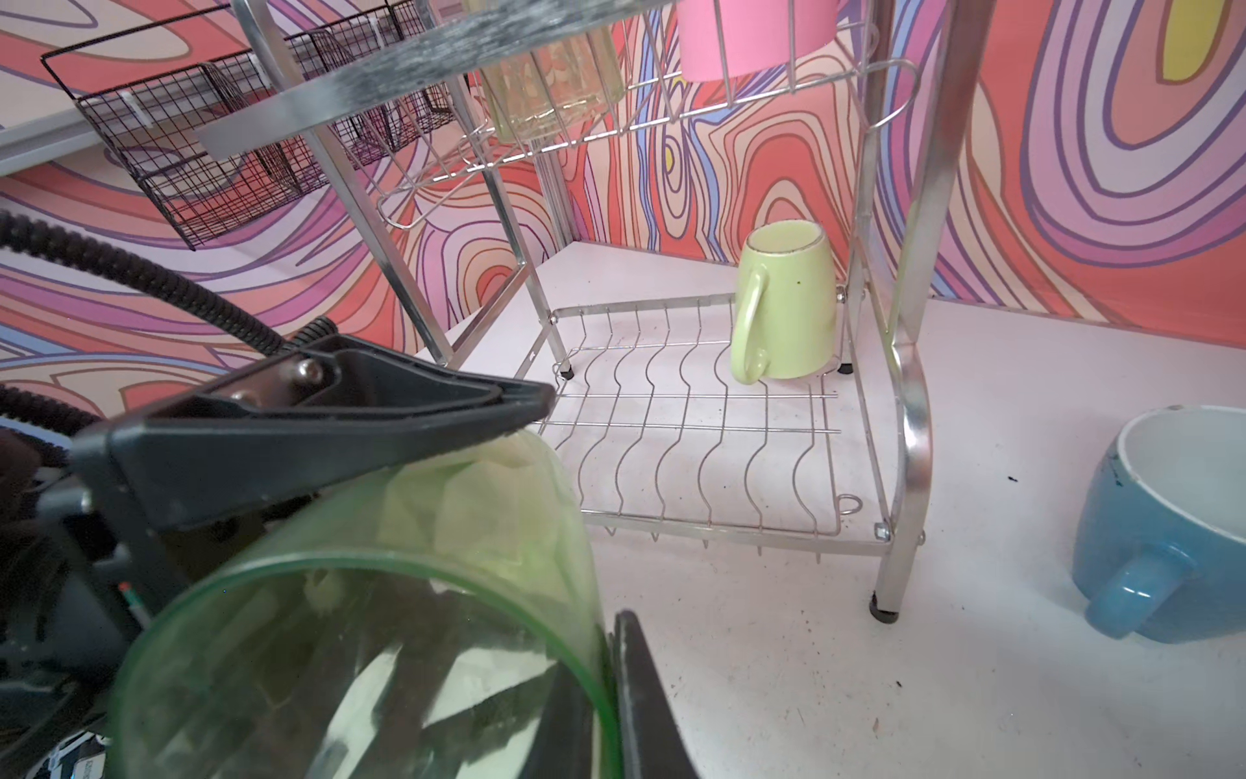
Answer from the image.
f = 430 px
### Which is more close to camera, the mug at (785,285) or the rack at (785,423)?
mug

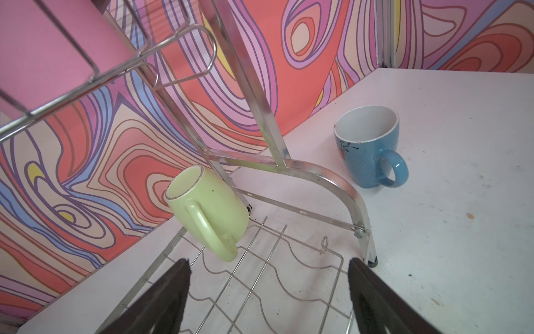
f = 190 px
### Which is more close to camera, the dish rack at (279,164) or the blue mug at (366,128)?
dish rack

